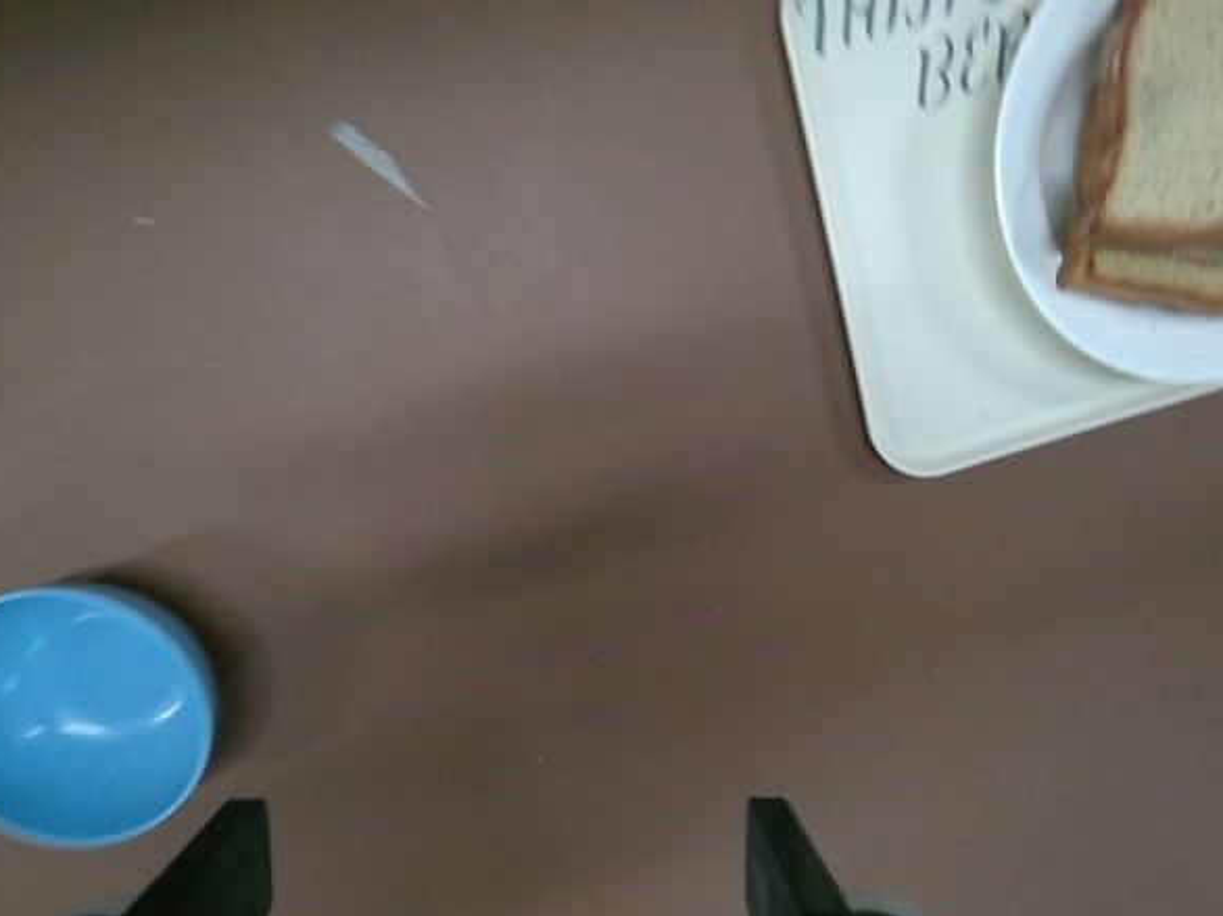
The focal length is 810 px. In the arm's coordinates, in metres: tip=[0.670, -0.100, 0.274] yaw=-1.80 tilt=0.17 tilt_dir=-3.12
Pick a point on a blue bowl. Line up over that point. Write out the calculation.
Blue bowl: at (63, 714)
Going straight down, the gripper lands at: (519, 501)
Gap right in the image ≈ -0.241 m
Gap up in the image ≈ -0.100 m
Image right, in the arm's axes = (cos(yaw), sin(yaw)) = (cos(-1.80), sin(-1.80)) = (-0.227, -0.974)
Image up, in the arm's axes = (-sin(yaw), cos(yaw)) = (0.974, -0.227)
Move = gap right × image right + gap up × image up = -0.241 × (-0.227, -0.974) + (-0.100) × (0.974, -0.227) = (-0.043, 0.257) m
Goal = tip + move = (0.670, -0.100) + (-0.043, 0.257) = (0.627, 0.157) m
Distance to move = √((-0.043)² + 0.257²) = 0.261 m
Lined up already (within 0.02 m)? 0.261 ≥ 0.02, so no
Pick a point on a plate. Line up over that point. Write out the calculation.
Plate: at (1036, 193)
Going straight down, the gripper lands at: (519, 501)
Gap right in the image ≈ 0.267 m
Gap up in the image ≈ 0.151 m
Image right, in the arm's axes = (cos(yaw), sin(yaw)) = (cos(-1.80), sin(-1.80)) = (-0.227, -0.974)
Image up, in the arm's axes = (-sin(yaw), cos(yaw)) = (0.974, -0.227)
Move = gap right × image right + gap up × image up = 0.267 × (-0.227, -0.974) + 0.151 × (0.974, -0.227) = (0.086, -0.294) m
Goal = tip + move = (0.670, -0.100) + (0.086, -0.294) = (0.756, -0.394) m
Distance to move = √(0.086² + (-0.294)²) = 0.306 m
Lined up already (within 0.02 m)? 0.306 ≥ 0.02, so no
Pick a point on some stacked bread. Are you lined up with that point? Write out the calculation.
Stacked bread: at (1161, 147)
Going straight down, the gripper lands at: (519, 501)
Gap right in the image ≈ 0.288 m
Gap up in the image ≈ 0.162 m
Image right, in the arm's axes = (cos(yaw), sin(yaw)) = (cos(-1.80), sin(-1.80)) = (-0.227, -0.974)
Image up, in the arm's axes = (-sin(yaw), cos(yaw)) = (0.974, -0.227)
Move = gap right × image right + gap up × image up = 0.288 × (-0.227, -0.974) + 0.162 × (0.974, -0.227) = (0.092, -0.317) m
Goal = tip + move = (0.670, -0.100) + (0.092, -0.317) = (0.762, -0.417) m
Distance to move = √(0.092² + (-0.317)²) = 0.330 m
Lined up (within 0.02 m)? 0.330 ≥ 0.02, so no
